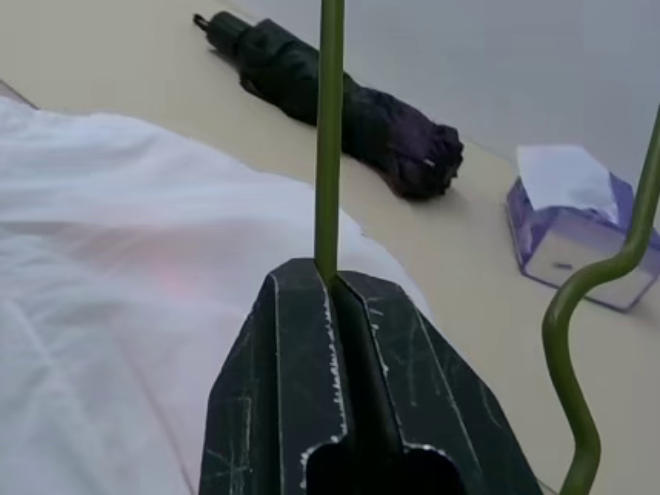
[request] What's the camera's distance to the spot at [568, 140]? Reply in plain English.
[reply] About 61.5 cm from the camera.
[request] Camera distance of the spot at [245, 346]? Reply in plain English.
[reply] 7.2 cm from the camera.
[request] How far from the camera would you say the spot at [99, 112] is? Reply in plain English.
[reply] About 45.5 cm.
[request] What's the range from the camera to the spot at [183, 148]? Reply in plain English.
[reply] Close to 42.1 cm.
